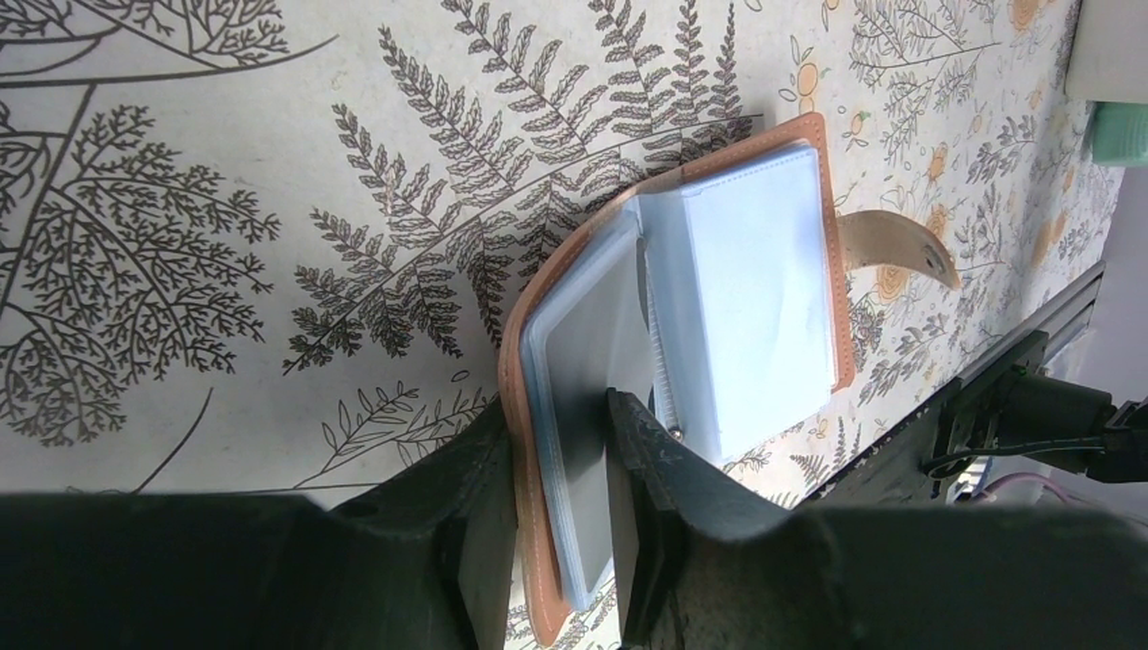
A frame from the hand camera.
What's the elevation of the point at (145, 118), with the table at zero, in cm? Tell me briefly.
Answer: It's 0.0cm up.
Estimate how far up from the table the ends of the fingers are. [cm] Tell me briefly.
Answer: The tips are 1.7cm up.
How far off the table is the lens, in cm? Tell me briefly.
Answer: The camera is at 12.4cm.
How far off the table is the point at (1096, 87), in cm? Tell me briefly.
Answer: It's 1.6cm up.
